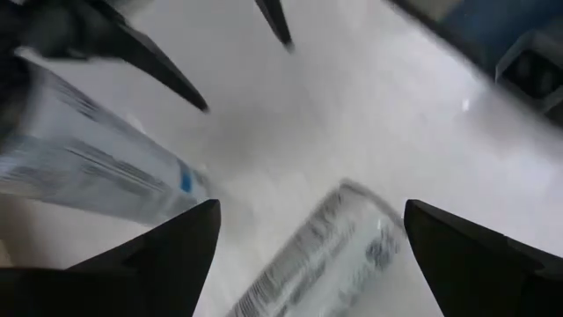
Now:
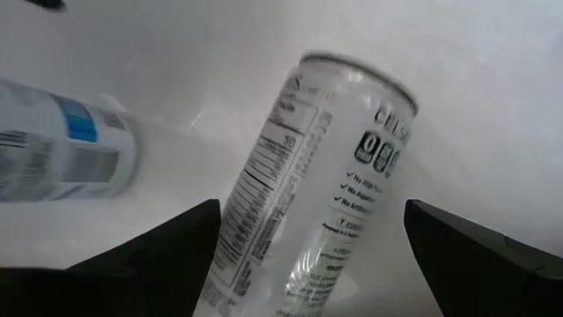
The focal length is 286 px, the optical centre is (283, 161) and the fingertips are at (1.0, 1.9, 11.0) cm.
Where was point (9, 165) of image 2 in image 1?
[149, 200]
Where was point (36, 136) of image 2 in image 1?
[167, 185]
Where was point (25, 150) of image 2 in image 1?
[160, 193]
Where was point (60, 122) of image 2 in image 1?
[178, 177]
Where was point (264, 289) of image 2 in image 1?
out of view
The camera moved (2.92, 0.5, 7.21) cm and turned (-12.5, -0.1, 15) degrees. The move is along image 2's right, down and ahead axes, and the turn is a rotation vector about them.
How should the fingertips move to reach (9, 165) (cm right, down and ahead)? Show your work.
In image 1: (149, 200)
Lens distortion: small
Corrected for the turn = (149, 200) rotated by (12.5, 0.1, -15) degrees = (158, 171)
Shift in x = 158 − 9 = 149 px
Pixels from centre = 158 − 283 = -125 px
Depth = (focal length × move right − pixels from centre × move ahead) ÷ shift = (286 × 2.92 − (-125) × 7.21) ÷ 149 = (835.12 − (-901.25)) ÷ 149 = 1736.37 ÷ 149 = 11.7 cm
Right of the camera ≈ -11.4 cm
Down from the camera ≈ 0.2 cm
Offset = (right, down, depth) − fingertips = (-11.4, 0.2, 11.7) − (1.0, 1.9, 11.0) = (-12.4, -1.7, 0.7) cm
Between the fingers? no
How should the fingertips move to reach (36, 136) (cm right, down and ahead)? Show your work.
In image 1: (167, 185)
Lens distortion: small
Corrected for the turn = (167, 185) rotated by (12.5, 0.1, -15) degrees = (170, 152)
Shift in x = 170 − 36 = 134 px
Pixels from centre = 170 − 283 = -113 px
Depth = (focal length × move right − pixels from centre × move ahead) ÷ shift = (286 × 2.92 − (-113) × 7.21) ÷ 134 = (835.12 − (-814.73)) ÷ 134 = 1649.85 ÷ 134 = 12.3 cm
Right of the camera ≈ -10.8 cm
Down from the camera ≈ -1.1 cm
Offset = (right, down, depth) − fingertips = (-10.8, -1.1, 12.3) − (1.0, 1.9, 11.0) = (-11.8, -3.0, 1.3) cm
Between the fingers? no
